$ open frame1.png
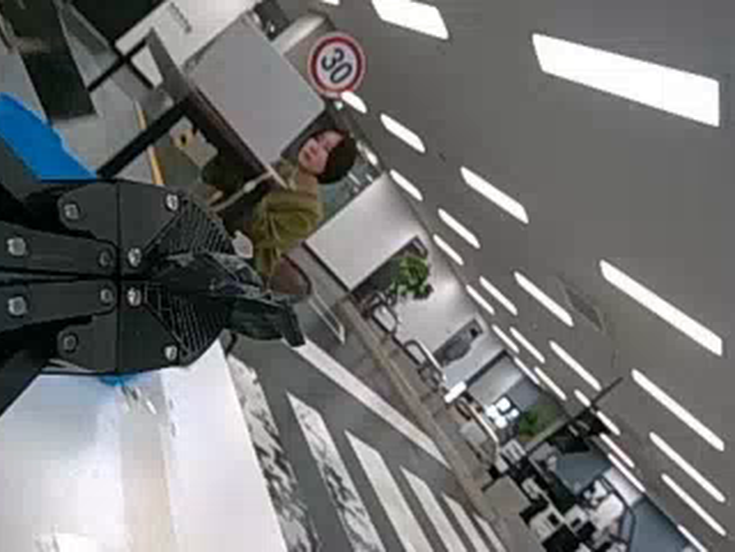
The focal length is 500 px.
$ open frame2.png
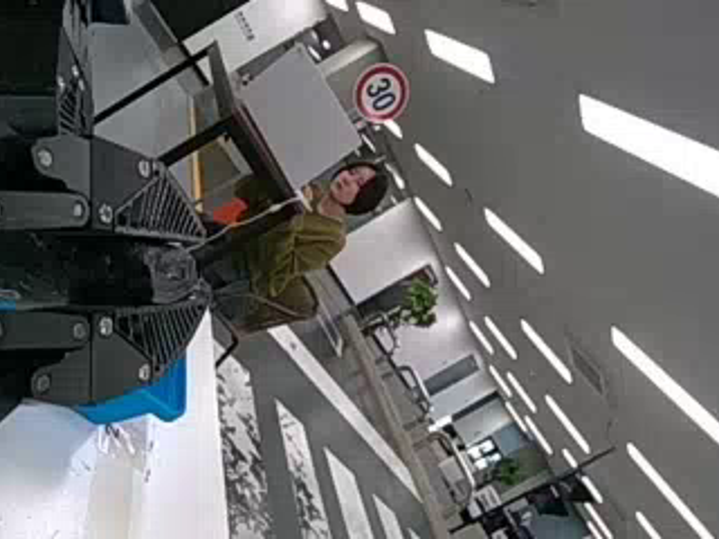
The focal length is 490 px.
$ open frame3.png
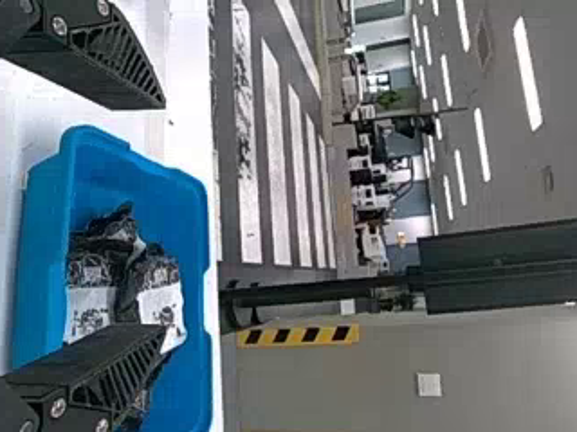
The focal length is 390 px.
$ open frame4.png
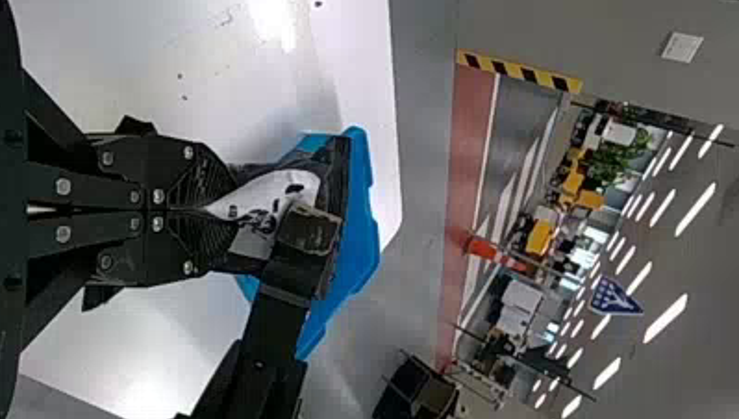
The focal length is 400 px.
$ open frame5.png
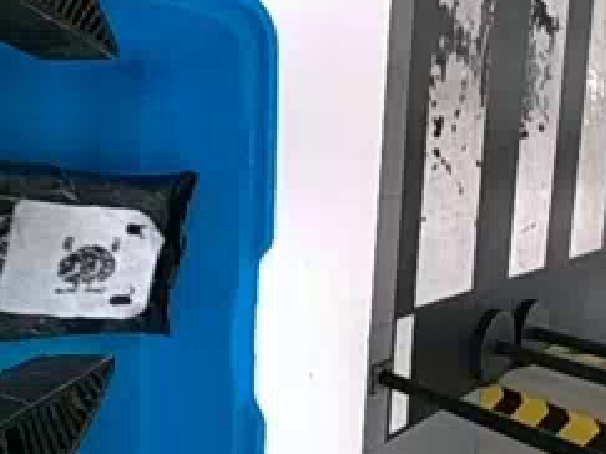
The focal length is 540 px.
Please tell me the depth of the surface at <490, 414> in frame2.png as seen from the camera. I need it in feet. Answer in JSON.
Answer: {"value_ft": 25.0}
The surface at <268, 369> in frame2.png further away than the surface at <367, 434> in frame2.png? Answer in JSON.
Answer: {"value": false}
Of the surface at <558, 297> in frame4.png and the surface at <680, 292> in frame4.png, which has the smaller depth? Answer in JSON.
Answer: {"value": "surface at <680, 292> in frame4.png"}
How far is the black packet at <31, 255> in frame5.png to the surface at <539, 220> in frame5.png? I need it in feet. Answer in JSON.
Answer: {"value_ft": 8.7}
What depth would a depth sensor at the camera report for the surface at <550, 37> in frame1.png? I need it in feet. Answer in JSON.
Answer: {"value_ft": 9.5}
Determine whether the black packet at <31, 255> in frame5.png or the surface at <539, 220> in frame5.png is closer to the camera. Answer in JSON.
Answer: {"value": "black packet at <31, 255> in frame5.png"}
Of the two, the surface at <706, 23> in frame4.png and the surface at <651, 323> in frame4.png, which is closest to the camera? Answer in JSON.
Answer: {"value": "surface at <706, 23> in frame4.png"}
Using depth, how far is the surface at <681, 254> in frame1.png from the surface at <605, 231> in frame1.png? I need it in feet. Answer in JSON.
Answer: {"value_ft": 2.4}
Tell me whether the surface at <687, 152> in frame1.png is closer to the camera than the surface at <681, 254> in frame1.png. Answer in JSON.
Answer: {"value": true}
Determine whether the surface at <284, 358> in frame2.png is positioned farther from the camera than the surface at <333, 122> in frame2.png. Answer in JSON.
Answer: {"value": true}
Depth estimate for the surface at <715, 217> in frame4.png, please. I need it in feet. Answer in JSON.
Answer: {"value_ft": 16.2}
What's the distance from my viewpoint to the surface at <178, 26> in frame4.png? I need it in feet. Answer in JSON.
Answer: {"value_ft": 1.1}
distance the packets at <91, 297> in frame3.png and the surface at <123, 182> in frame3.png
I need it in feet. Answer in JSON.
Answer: {"value_ft": 0.5}
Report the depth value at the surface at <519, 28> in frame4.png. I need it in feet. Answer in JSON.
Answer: {"value_ft": 7.4}
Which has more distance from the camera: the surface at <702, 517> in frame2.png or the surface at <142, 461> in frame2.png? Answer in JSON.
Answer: {"value": "surface at <702, 517> in frame2.png"}
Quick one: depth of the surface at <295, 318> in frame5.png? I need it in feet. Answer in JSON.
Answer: {"value_ft": 1.3}
